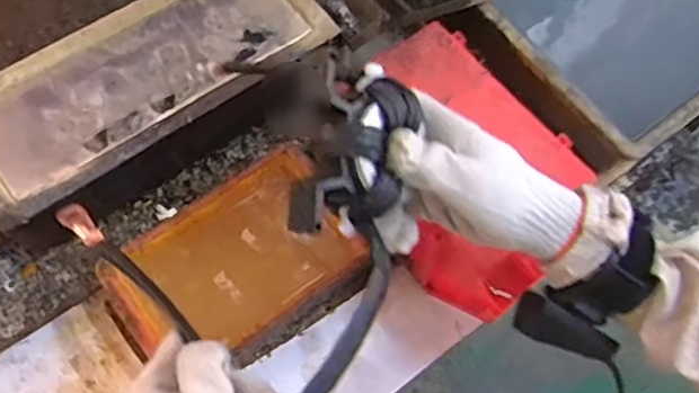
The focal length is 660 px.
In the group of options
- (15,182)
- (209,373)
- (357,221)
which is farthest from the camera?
(15,182)

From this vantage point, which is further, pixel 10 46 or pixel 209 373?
pixel 10 46

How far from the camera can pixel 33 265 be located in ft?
2.01

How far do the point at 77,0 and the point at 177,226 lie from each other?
329 mm

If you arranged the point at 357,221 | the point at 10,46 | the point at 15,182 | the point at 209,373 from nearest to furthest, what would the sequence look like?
1. the point at 209,373
2. the point at 357,221
3. the point at 15,182
4. the point at 10,46

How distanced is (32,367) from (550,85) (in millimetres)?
551

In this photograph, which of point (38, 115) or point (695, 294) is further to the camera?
point (38, 115)

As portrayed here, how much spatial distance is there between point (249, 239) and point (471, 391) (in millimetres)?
1015

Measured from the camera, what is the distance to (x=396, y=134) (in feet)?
1.21

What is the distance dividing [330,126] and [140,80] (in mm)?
305

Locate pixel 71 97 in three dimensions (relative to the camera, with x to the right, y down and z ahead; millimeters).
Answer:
(-245, -87, 596)

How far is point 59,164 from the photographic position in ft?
1.85

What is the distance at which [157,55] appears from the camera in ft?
2.02

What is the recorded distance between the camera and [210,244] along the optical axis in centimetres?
57.8

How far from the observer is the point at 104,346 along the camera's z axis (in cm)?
58.6

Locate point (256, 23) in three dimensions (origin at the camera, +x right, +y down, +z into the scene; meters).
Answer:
(-0.087, -0.164, 0.631)

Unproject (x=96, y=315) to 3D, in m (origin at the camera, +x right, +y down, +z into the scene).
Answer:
(-0.226, 0.107, 0.596)

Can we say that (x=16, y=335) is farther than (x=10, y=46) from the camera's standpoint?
No

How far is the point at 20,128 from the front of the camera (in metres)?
0.58

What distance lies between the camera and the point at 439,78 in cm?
58.7

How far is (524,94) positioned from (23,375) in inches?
22.27

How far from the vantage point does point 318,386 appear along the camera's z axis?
1.085 ft

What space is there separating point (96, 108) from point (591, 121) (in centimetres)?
46.2
